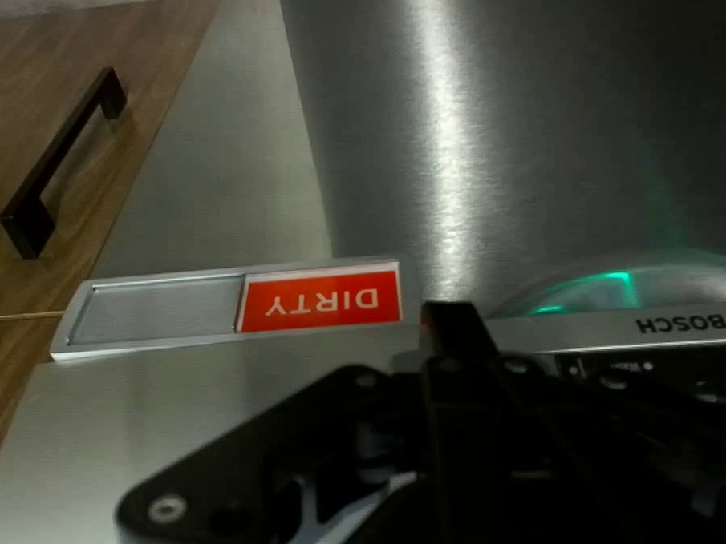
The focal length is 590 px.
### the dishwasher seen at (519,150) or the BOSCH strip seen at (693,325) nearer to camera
The BOSCH strip.

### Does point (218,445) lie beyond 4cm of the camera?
Yes.

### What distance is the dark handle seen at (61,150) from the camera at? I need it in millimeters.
About 420mm.

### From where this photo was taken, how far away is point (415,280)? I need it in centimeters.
About 29.2cm.

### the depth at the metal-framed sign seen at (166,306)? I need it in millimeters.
About 291mm.

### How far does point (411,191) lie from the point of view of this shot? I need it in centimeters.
About 35.9cm.

